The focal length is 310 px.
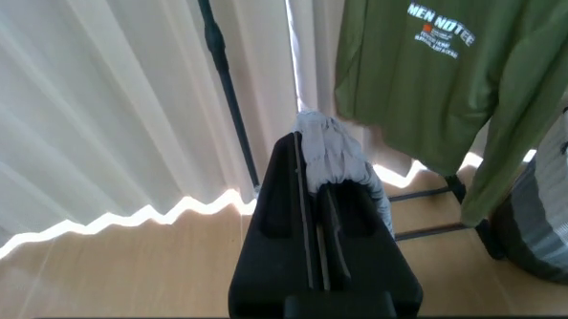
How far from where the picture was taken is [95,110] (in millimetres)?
928

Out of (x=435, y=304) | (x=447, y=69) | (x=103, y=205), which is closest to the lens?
(x=447, y=69)

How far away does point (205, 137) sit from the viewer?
1066 millimetres

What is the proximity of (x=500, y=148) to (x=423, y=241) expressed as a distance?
57.6cm

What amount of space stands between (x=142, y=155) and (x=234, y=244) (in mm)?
473

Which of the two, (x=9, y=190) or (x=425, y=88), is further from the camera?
(x=9, y=190)

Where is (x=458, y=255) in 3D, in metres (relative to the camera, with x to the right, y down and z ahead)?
(0.596, 0.329, 1.054)

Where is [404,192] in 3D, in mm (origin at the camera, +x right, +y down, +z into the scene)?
(484, 132, 1242)

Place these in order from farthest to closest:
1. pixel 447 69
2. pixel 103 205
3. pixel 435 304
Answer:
pixel 103 205, pixel 435 304, pixel 447 69

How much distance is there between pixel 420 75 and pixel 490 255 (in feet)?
2.327

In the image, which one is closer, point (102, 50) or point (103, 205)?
point (102, 50)

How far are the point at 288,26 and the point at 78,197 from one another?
105.4 centimetres

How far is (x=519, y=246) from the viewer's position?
921mm

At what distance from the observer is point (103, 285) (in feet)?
3.705

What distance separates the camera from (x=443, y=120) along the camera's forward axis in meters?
0.749

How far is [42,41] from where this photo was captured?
760mm

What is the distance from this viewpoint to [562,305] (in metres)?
0.909

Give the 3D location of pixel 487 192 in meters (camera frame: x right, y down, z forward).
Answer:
(0.472, 0.077, 0.716)

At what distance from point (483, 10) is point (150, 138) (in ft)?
3.176

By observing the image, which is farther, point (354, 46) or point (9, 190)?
point (9, 190)

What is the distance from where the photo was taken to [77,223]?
4.352 ft

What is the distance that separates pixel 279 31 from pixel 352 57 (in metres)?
0.204

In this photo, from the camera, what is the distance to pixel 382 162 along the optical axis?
4.008ft
